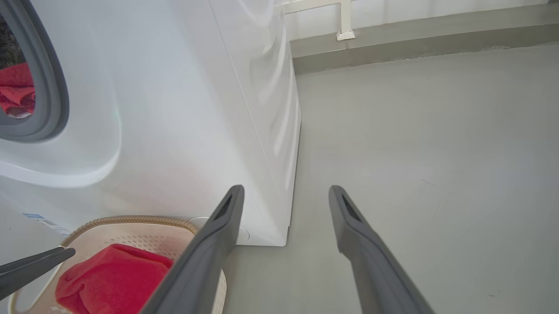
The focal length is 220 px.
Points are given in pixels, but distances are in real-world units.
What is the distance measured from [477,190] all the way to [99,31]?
24.45 inches

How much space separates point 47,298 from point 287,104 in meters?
0.568

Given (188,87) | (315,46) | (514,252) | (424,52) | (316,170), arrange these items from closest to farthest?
(188,87) < (514,252) < (316,170) < (424,52) < (315,46)

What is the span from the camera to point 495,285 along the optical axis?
1.038ft

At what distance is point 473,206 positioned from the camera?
40.7 centimetres

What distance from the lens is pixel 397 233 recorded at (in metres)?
0.405

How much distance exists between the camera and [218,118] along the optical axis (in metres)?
0.199

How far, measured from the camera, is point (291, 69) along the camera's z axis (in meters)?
0.562

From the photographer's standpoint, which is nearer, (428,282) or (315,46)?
(428,282)

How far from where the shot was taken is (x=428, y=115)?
1.986 ft

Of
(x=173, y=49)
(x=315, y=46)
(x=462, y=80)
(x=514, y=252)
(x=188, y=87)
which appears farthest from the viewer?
(x=315, y=46)

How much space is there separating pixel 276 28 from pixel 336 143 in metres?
0.326

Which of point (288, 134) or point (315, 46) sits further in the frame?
point (315, 46)

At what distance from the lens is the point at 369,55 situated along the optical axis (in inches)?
34.28

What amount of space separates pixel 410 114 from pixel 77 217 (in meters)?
0.872

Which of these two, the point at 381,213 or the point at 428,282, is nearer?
the point at 428,282

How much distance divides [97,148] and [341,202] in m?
0.334

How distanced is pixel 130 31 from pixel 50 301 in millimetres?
458

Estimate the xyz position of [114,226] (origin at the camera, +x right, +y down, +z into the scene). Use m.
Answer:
(-0.305, 0.095, 0.391)

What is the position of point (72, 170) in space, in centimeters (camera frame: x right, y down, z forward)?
(-32.3, -0.7, 32.6)

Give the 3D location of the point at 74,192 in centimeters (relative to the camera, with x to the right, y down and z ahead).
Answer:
(-34.1, 3.0, 34.7)

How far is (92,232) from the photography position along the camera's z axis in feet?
1.283

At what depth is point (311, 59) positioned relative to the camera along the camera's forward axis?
918 millimetres
